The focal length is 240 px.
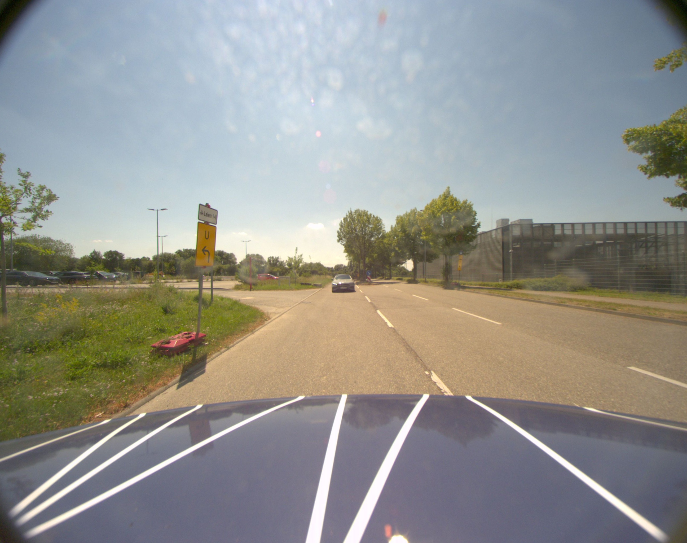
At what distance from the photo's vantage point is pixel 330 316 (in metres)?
9.32

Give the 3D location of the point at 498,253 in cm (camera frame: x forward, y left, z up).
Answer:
(3253, -2075, 274)

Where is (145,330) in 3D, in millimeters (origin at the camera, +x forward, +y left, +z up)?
(6001, 4953, -1399)

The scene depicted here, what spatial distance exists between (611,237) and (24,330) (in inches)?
1834

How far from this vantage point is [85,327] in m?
5.13

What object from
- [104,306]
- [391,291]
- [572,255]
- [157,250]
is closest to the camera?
[104,306]

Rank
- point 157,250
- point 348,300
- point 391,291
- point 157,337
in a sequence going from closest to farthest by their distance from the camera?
point 157,337
point 348,300
point 391,291
point 157,250

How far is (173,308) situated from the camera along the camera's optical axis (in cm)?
753

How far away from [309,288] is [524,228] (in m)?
27.2

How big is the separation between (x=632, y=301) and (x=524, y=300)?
172 inches

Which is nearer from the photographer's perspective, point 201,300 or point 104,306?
point 104,306

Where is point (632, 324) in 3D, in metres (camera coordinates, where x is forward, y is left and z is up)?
(6.50, -7.75, -1.36)

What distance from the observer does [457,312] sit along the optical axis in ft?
30.9

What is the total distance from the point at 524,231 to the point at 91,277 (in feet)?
158

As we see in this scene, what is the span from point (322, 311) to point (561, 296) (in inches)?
509

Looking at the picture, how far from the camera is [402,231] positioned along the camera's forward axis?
31.2 metres

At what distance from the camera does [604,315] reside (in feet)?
24.5

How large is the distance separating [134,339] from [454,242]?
20.2m

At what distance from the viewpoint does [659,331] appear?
5.92 metres

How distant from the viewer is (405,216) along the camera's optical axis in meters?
31.8

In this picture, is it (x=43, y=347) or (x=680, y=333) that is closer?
(x=43, y=347)

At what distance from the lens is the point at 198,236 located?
191 inches

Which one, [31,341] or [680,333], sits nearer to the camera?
[31,341]
